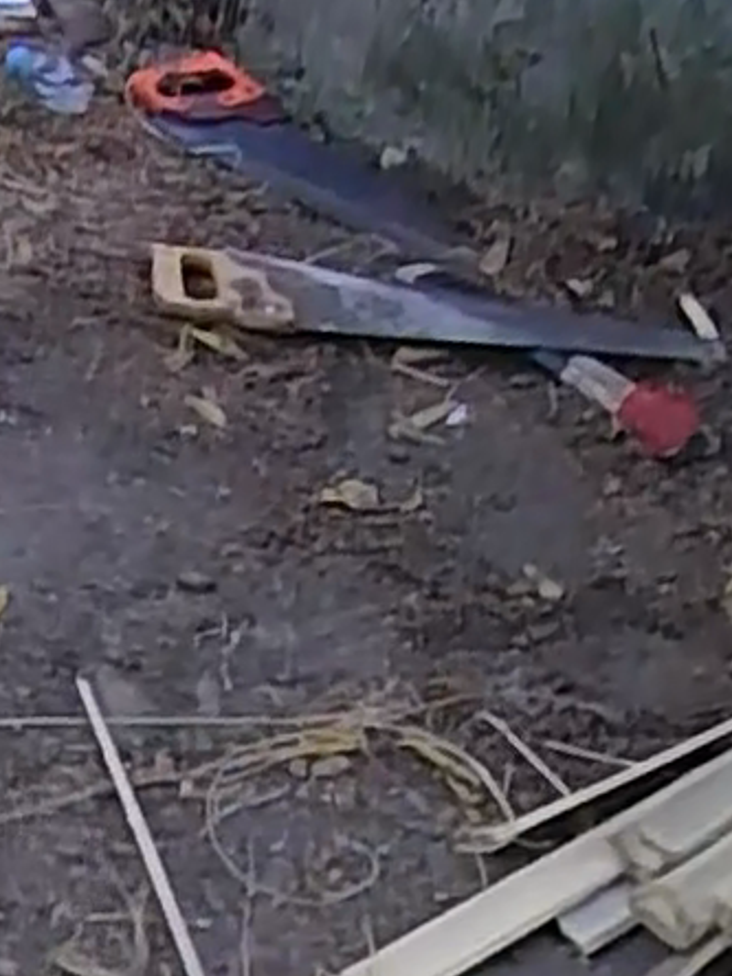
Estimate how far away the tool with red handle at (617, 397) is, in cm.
124.3
